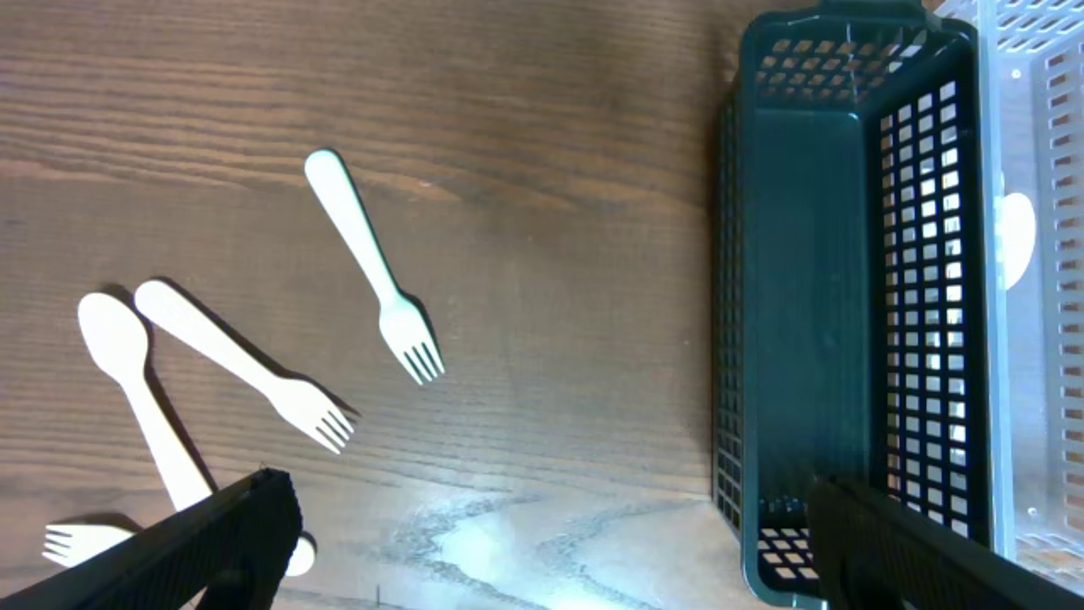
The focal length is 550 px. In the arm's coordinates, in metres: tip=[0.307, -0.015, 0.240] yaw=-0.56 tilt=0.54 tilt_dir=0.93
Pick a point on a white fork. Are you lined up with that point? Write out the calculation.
White fork: at (403, 329)
Spot straight below the gripper: (523, 393)
Gap right in the image: about -0.074 m
Gap up in the image: about 0.040 m
Image right, in the arm's axes = (cos(yaw), sin(yaw)) = (cos(-0.56), sin(-0.56)) = (0.847, -0.531)
Image up, in the arm's axes = (-sin(yaw), cos(yaw)) = (0.531, 0.847)
Move = gap right * image right + gap up * image up = -0.074 * (0.847, -0.531) + 0.040 * (0.531, 0.847) = (-0.041, 0.073) m
New position = tip + move = (0.307, -0.015) + (-0.041, 0.073) = (0.266, 0.058) m
Length of the move = sqrt((-0.041)^2 + 0.073^2) = 0.084 m
Lined up (within 0.02 m)? 0.084 >= 0.02, so no
